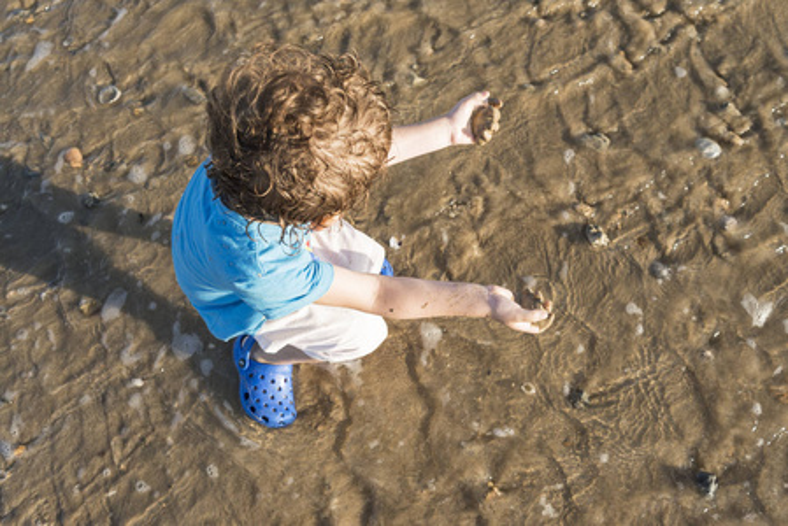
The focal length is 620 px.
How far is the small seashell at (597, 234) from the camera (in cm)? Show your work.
Edges: (585, 235), (608, 235)
Real size ≈ 11.7 cm
Size in pixels = 608 - 585 = 23 px
Depth = focal length · real size / size in pixels = 620 · 11.7 / 23 = 315.4 cm
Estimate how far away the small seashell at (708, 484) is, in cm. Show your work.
Edges: (706, 471), (707, 497)
Real size ≈ 10.7 cm
Size in pixels = √((707 - 706)² + (497 - 471)²) = 26 px
Depth = focal length · real size / size in pixels = 620 · 10.7 / 26 = 255.2 cm
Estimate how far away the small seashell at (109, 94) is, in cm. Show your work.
Edges: (97, 94), (122, 94)
Real size ≈ 15.8 cm
Size in pixels = 122 - 97 = 25 px
Depth = focal length · real size / size in pixels = 620 · 15.8 / 25 = 391.8 cm
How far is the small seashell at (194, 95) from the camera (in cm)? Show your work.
Edges: (180, 86), (204, 102)
Real size ≈ 17.7 cm
Size in pixels = √((204 - 180)² + (102 - 86)²) = 29 px
Depth = focal length · real size / size in pixels = 620 · 17.7 / 29 = 378.4 cm
